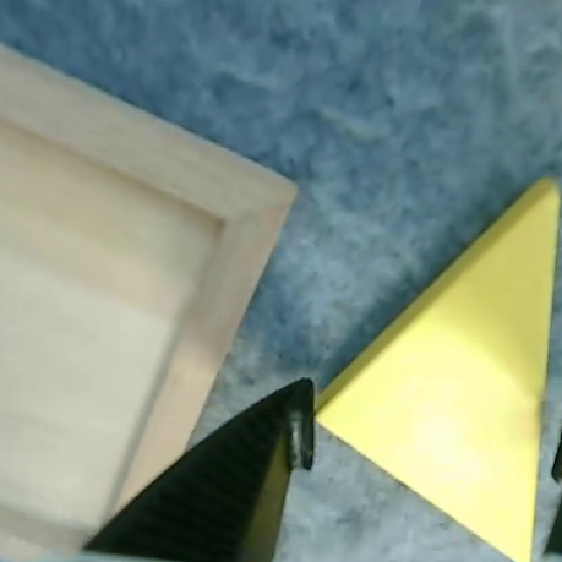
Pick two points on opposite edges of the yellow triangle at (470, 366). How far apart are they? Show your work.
Real span: about 3.8 cm
Opposite edges: (358, 357), (546, 373)
Span in the image = sqrt((546 - 358)^2 + (373 - 357)^2) = 189 px
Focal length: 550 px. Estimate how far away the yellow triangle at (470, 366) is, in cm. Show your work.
Distance = focal length * real span / span in the image = 550 * 3.8 / 189 = 11.1 cm
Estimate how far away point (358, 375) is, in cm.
11.4
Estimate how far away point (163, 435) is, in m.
0.126
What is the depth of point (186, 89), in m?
0.101
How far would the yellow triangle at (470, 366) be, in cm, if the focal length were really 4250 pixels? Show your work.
Distance = focal length * real span / span in the image = 4250 * 3.8 / 189 = 85.4 cm
